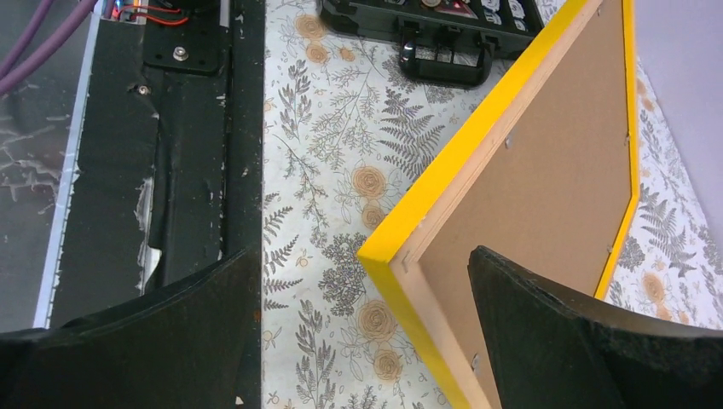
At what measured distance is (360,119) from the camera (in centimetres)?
43.4

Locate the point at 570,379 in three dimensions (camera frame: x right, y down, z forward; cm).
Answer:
(4.2, 3.5, 7.5)

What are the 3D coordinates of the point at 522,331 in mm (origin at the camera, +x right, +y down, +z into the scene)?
(42, 33, 97)

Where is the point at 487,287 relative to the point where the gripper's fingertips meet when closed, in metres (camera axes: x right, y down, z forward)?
(0.042, 0.009, -0.024)

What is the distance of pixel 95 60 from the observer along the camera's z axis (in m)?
0.349

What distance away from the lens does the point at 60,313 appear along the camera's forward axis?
27.6 cm

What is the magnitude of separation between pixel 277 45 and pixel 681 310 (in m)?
0.640

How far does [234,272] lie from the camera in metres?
0.121

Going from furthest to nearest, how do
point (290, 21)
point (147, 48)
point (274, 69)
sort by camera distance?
point (290, 21)
point (274, 69)
point (147, 48)

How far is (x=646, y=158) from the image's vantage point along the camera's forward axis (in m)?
0.601

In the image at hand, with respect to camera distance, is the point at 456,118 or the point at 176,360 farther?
the point at 456,118

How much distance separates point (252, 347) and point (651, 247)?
22.03 inches

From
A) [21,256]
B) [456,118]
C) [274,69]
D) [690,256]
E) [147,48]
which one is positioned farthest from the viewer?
[690,256]

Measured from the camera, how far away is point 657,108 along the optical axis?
66.6cm

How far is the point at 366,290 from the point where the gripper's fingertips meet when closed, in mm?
225

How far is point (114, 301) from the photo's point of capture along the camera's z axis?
0.952 feet

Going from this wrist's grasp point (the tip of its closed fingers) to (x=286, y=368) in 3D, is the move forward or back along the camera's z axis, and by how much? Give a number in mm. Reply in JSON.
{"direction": "forward", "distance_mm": 168}

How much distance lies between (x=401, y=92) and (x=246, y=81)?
0.189 m

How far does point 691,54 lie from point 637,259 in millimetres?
398

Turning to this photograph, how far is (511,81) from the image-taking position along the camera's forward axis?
0.220m

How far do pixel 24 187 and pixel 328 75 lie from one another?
310mm

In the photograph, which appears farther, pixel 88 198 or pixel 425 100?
pixel 425 100

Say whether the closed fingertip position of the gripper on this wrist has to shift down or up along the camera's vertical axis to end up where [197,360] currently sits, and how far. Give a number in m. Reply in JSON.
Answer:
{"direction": "down", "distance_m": 0.021}

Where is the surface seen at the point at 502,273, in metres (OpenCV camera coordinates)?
(0.042, 0.020, 0.112)

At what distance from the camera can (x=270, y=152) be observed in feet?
1.255

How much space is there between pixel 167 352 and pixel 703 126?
822mm

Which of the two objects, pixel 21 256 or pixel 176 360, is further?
pixel 21 256
